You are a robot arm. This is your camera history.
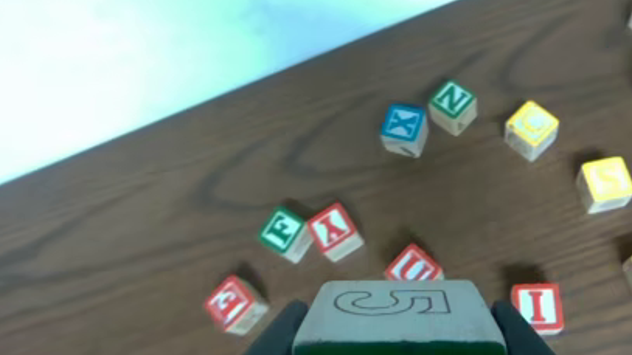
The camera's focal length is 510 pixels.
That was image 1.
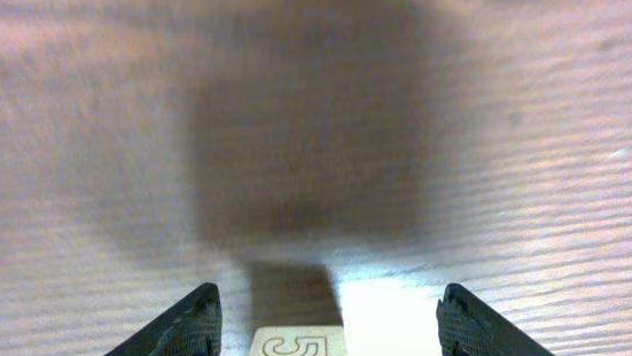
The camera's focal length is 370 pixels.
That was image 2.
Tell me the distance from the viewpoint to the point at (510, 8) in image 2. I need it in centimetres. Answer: I'd say 11.7 cm.
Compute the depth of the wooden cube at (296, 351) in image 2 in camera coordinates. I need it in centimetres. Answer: Around 11.0 cm.
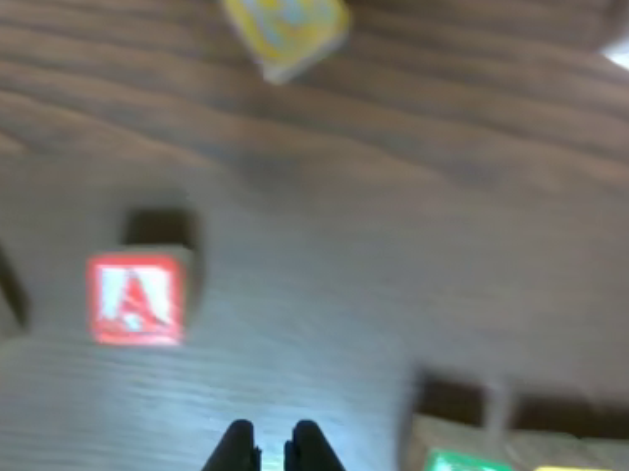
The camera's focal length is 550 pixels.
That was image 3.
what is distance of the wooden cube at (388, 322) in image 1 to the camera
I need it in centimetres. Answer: It's 7.7 cm away.
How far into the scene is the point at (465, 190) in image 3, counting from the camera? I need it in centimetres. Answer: Close to 21.4 cm.
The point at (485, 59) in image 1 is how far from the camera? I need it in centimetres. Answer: It's roughly 43.7 cm from the lens.
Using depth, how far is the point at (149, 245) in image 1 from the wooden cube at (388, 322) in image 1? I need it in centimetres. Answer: 42.4 cm or so.
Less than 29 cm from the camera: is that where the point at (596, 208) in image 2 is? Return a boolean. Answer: True
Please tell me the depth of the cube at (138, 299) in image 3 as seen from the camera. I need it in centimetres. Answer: 18.0 cm.
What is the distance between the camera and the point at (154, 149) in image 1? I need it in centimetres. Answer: It's roughly 51.0 cm from the lens.
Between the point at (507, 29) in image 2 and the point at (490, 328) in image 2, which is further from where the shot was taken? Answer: The farther one is the point at (507, 29) in image 2.
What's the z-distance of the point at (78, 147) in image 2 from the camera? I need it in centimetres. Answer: Estimated at 12.1 cm.
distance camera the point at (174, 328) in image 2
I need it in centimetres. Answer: Looks like 7.4 cm.
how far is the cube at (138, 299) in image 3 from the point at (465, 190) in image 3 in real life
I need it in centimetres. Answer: Roughly 12.8 cm.
